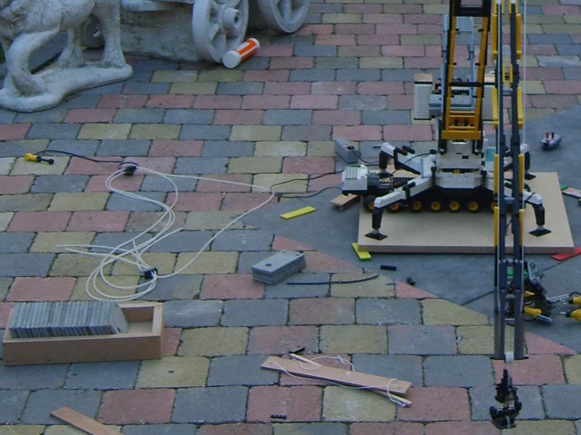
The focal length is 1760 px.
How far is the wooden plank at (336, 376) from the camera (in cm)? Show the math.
Endpoints: (268, 356), (407, 393)
Real span ≈ 30.3 cm
Span in the image = √((407 − 268)² + (393 − 356)²) = 144 px
Depth = focal length × real span / span in the image = 1760 × 30.3 / 144 = 370.3 cm
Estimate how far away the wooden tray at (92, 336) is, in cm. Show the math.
Endpoints: (3, 334), (162, 328)
Real span ≈ 34.7 cm
Span in the image = √((162 − 3)² + (334 − 328)²) = 159 px
Depth = focal length × real span / span in the image = 1760 × 34.7 / 159 = 384.1 cm
